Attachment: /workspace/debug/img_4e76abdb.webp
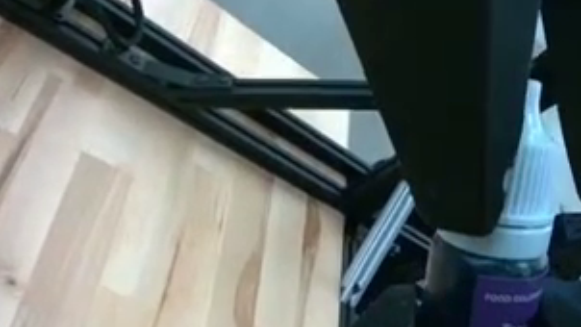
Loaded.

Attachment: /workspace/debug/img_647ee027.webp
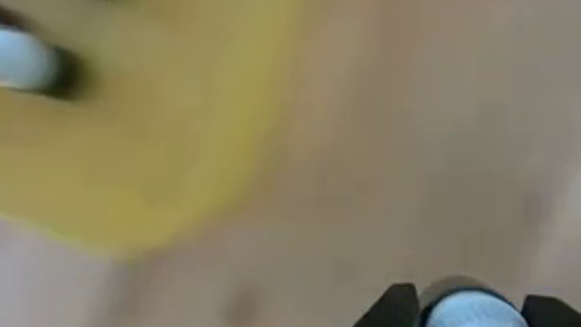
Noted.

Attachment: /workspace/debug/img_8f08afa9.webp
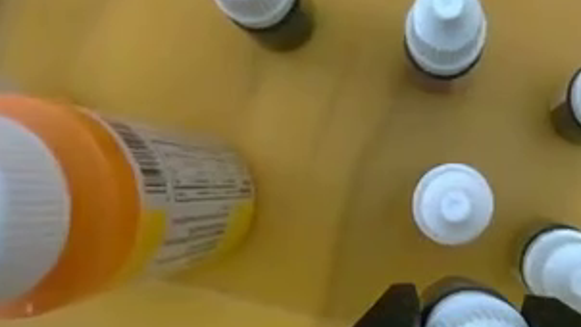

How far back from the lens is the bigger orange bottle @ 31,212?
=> 3.5in.
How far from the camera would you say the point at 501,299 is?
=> 3.5in.
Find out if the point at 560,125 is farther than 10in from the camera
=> No.
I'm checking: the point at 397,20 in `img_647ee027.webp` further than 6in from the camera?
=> Yes.
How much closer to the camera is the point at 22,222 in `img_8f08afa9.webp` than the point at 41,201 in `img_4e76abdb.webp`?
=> 15.9in.
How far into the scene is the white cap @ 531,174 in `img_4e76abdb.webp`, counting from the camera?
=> 3.3in.
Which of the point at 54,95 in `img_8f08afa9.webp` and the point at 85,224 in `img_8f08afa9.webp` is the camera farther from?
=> The point at 54,95 in `img_8f08afa9.webp`.
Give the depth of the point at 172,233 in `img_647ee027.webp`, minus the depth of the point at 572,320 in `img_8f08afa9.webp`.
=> 6.0in.
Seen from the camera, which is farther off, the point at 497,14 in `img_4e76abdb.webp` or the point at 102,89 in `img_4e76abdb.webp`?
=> The point at 102,89 in `img_4e76abdb.webp`.
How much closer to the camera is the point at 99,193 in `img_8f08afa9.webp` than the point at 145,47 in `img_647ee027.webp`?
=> 5.6in.
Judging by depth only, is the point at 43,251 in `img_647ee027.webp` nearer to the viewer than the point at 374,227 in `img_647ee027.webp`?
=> No.
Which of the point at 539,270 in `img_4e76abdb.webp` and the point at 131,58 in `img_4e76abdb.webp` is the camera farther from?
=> The point at 131,58 in `img_4e76abdb.webp`.
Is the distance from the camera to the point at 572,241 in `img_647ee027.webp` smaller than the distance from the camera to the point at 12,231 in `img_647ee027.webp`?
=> Yes.
